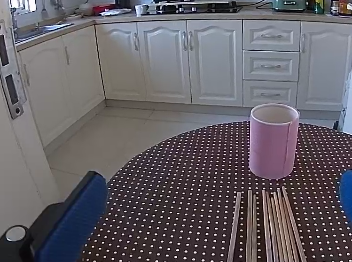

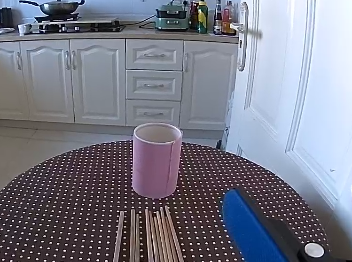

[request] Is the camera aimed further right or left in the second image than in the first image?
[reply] right
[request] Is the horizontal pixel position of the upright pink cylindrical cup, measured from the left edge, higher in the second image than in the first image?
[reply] no
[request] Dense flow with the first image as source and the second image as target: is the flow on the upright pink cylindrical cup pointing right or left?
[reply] left
